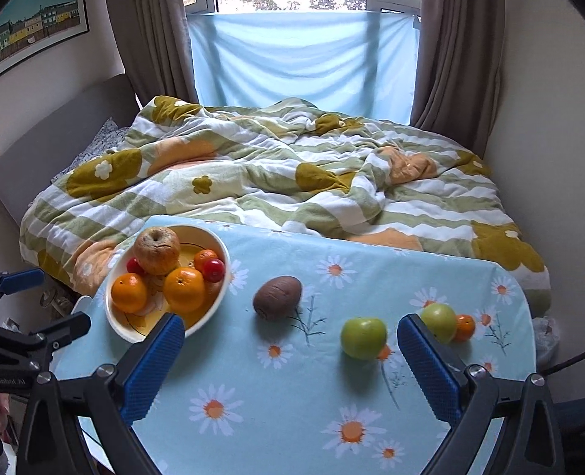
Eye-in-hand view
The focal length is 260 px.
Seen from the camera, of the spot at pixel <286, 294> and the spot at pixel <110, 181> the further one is the spot at pixel <110, 181>.
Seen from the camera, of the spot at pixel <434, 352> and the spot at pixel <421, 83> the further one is the spot at pixel <421, 83>.
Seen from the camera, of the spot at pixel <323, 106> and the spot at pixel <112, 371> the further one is the spot at pixel <323, 106>.
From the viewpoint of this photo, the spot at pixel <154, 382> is 7.3 centimetres away.
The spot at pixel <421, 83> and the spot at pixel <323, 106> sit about 58.2 centimetres from each other.
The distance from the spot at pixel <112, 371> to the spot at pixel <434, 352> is 11.5 centimetres.
